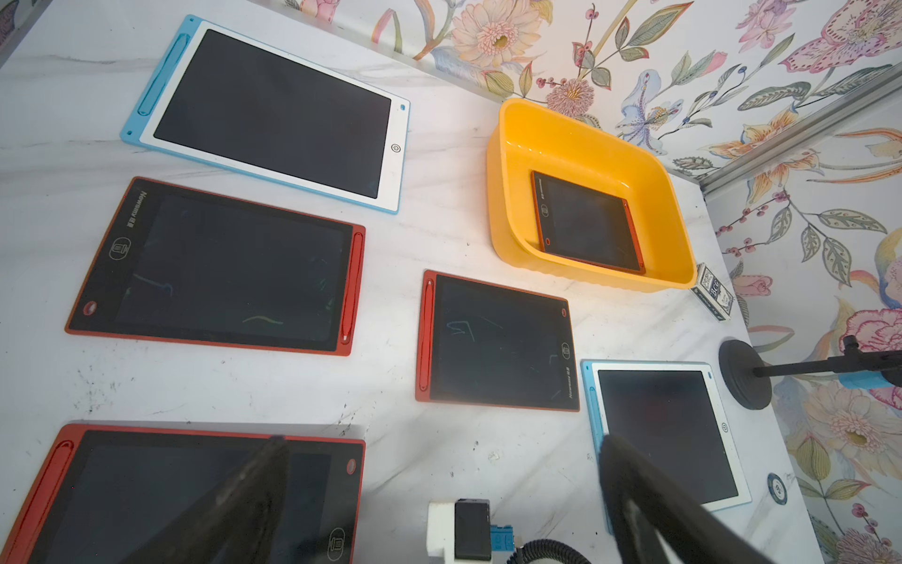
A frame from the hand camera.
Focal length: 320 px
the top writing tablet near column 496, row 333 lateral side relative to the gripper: right
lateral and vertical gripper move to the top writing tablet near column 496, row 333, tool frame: right 0.06 metres / down 0.15 metres
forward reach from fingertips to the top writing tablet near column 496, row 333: 0.26 metres
